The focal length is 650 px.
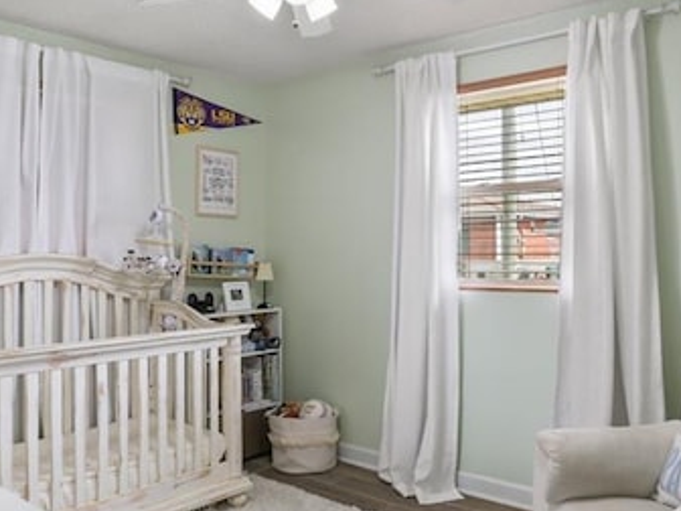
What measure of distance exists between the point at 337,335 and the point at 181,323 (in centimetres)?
99

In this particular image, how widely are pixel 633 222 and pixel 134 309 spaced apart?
7.91 feet

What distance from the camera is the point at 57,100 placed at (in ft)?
10.3

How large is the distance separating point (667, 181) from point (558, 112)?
61 cm

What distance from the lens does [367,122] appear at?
145 inches

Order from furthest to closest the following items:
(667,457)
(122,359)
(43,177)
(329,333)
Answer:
(329,333)
(43,177)
(122,359)
(667,457)

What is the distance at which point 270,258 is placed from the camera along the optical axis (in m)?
4.18

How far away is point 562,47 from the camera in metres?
3.00

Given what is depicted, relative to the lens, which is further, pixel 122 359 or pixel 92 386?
pixel 92 386

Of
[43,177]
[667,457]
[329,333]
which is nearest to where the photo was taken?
[667,457]

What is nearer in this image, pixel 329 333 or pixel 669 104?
pixel 669 104

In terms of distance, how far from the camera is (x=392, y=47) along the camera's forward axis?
3511mm

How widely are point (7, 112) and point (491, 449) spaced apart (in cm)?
278

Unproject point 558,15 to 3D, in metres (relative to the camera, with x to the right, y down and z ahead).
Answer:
(0.99, -1.08, 2.99)

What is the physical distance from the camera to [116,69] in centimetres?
337

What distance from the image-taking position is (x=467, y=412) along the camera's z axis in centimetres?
326

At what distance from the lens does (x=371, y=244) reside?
12.0ft

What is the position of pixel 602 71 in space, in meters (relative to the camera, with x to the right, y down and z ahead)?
(1.12, -0.78, 2.81)

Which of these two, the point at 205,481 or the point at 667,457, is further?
the point at 205,481

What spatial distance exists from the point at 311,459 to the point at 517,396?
3.86 ft

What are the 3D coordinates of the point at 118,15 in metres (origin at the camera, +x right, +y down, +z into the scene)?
(-1.00, -1.08, 2.98)

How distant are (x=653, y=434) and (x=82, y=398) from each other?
6.73 feet

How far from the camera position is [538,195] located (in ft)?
10.2
